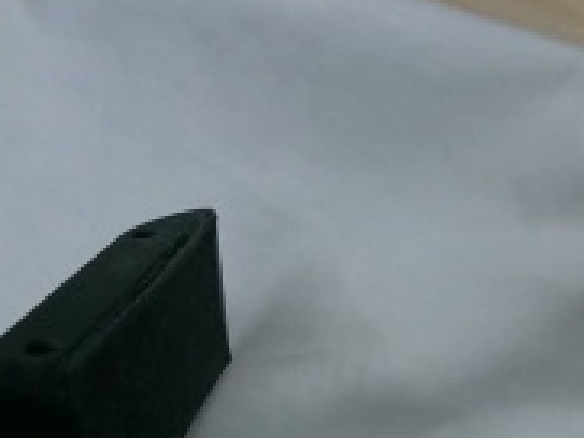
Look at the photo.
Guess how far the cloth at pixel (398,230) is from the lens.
Around 10.6 centimetres

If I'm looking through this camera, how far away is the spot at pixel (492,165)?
Around 10.6 centimetres

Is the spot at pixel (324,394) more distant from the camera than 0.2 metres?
No

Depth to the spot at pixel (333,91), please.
Around 11.8 centimetres

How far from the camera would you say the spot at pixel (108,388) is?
Around 7.2 centimetres

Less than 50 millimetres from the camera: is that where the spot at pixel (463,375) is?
No

